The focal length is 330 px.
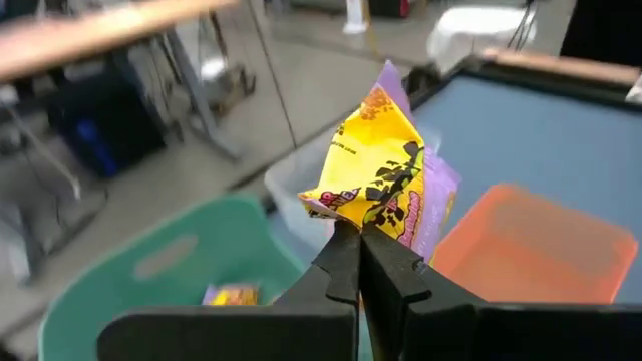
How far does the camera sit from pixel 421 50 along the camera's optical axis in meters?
2.99

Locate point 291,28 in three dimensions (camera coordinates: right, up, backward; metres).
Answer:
(-0.427, 2.065, -4.315)

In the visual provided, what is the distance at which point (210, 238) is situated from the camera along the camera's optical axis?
0.32 meters

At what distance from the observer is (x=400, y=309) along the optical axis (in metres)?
0.06

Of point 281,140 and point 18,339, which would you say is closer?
point 18,339

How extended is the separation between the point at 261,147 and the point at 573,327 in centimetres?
226.1

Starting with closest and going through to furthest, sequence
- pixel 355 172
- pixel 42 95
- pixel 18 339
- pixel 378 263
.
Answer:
pixel 378 263
pixel 355 172
pixel 18 339
pixel 42 95

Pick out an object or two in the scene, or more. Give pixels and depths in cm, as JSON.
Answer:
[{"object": "yellow packet", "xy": [371, 175], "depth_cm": 10.7}]

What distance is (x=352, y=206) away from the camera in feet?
0.33

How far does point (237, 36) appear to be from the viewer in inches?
155.19

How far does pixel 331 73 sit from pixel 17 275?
2587 millimetres

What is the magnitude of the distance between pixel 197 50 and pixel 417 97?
2.81 m

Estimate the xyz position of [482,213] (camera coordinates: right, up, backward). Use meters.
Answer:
(0.168, -0.031, -0.344)

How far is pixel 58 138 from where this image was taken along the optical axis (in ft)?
6.61

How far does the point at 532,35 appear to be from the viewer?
1.56 m

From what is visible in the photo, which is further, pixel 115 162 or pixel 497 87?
pixel 115 162

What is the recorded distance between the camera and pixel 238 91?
297.7 centimetres

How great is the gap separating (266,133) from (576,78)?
6.514 ft
